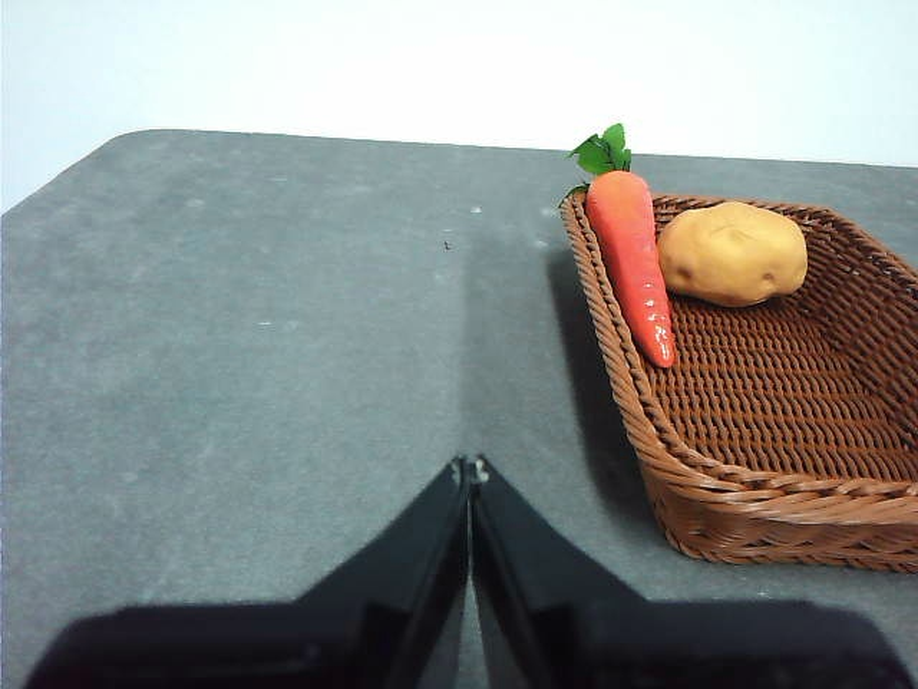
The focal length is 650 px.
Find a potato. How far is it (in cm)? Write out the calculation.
Position in the image: (727, 254)
Endpoints: (723, 202), (743, 305)
Apparent span = √((743 − 723)² + (305 − 202)²) = 105 px
Actual span ≈ 6.4 cm
Distance = focal length × actual span / apparent span = 650 × 6.4 / 105 = 39.6 cm
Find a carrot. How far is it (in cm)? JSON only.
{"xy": [620, 204], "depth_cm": 39.7}
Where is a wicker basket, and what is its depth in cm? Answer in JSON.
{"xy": [776, 437], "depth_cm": 31.5}
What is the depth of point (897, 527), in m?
0.222
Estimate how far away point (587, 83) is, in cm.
71.5
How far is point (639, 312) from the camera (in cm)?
36.2
